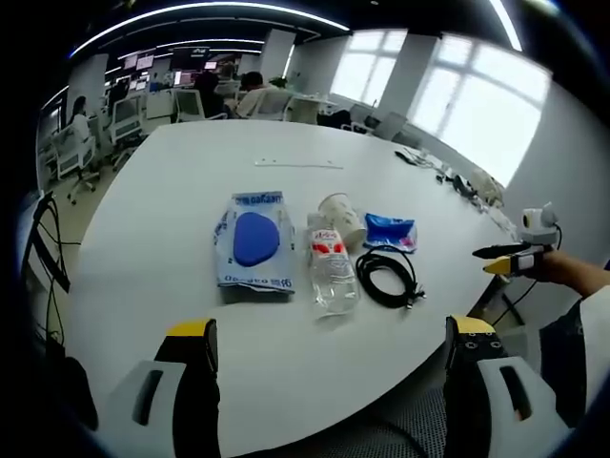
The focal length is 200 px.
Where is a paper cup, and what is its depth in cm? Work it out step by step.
Location: (335, 207)
Endpoints: (327, 196), (362, 241)
Size in pixels = √((362 − 327)² + (241 − 196)²) = 57 px
Real size ≈ 10.4 cm
Distance = focal length × real size / size in pixels = 200 × 10.4 / 57 = 36.5 cm
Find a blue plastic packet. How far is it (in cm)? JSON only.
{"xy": [396, 233], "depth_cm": 42.5}
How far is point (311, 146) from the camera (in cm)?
75.5
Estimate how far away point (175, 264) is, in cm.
23.8
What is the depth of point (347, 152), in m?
0.82
